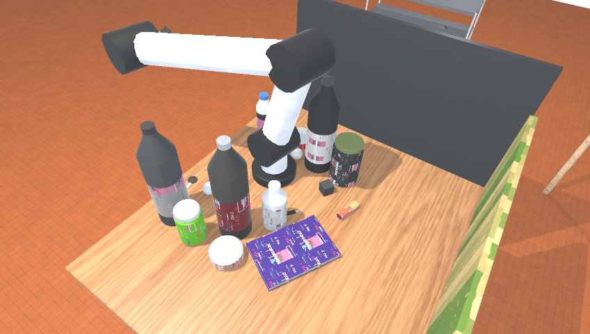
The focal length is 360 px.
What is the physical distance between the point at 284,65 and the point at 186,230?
0.453m

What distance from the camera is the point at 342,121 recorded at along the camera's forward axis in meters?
1.426

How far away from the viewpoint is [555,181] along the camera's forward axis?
1855 millimetres

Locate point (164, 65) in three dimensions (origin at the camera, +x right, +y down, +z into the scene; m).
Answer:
(-0.322, -0.251, 0.876)

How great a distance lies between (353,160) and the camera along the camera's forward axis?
98.6 centimetres

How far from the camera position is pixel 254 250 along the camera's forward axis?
0.894 metres

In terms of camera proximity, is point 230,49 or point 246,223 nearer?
point 230,49

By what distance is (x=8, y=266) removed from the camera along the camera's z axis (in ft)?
4.978

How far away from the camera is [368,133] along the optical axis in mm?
1386

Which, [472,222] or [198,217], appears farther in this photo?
[472,222]

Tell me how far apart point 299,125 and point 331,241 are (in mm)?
497

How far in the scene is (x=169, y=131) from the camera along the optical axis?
217.3 centimetres

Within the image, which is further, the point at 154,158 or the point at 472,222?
the point at 472,222

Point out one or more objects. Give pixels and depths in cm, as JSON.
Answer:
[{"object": "battery", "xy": [347, 210], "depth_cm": 98.7}, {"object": "jar", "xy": [190, 222], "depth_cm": 84.4}, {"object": "bottle", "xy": [274, 207], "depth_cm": 88.1}, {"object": "cube", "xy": [326, 187], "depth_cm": 102.7}]

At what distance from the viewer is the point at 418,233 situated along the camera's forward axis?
966 mm

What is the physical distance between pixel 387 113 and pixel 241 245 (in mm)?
728

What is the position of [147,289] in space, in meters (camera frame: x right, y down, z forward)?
(-0.343, 0.285, 0.829)

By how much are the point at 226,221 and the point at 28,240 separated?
4.234 ft
